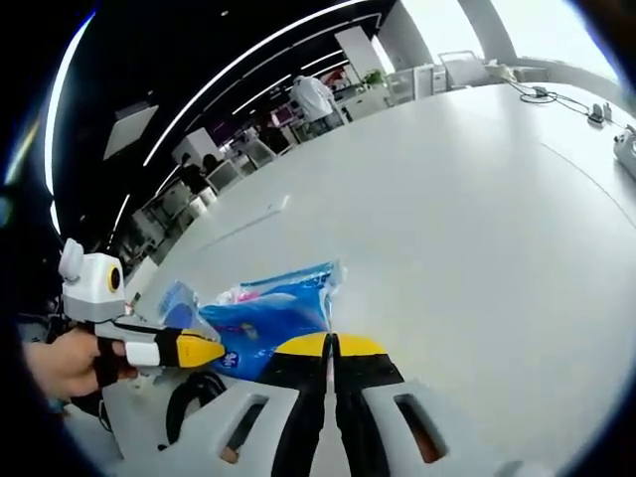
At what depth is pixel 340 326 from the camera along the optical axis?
14.5 cm

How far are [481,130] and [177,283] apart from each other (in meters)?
0.622

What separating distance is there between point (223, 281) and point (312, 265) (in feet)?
0.529

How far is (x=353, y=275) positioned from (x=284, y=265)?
9.3cm

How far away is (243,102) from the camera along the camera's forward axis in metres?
4.338

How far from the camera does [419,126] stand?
387mm

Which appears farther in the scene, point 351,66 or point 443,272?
point 351,66

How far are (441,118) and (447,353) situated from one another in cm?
48.9

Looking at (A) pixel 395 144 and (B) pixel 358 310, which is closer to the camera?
(B) pixel 358 310

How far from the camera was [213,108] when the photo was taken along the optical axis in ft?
13.441

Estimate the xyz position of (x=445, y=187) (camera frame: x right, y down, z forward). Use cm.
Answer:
(12.8, -5.9, 19.9)

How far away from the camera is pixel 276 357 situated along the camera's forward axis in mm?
81

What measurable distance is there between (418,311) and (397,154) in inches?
11.01

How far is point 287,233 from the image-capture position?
0.290 meters

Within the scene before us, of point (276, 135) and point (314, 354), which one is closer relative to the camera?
point (314, 354)

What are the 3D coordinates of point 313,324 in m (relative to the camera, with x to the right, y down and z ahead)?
(-0.011, 0.059, 0.141)

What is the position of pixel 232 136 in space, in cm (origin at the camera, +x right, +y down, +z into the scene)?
(-164.9, -179.3, 298.8)

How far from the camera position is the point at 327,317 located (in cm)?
14.5

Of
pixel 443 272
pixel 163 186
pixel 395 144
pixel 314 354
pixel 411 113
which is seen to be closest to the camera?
pixel 314 354

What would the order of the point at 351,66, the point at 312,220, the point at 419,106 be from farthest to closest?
the point at 351,66 > the point at 419,106 > the point at 312,220

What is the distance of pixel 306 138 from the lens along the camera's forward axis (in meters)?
3.087

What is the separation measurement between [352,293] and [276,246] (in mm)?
149

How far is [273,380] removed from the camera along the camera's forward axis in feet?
0.208
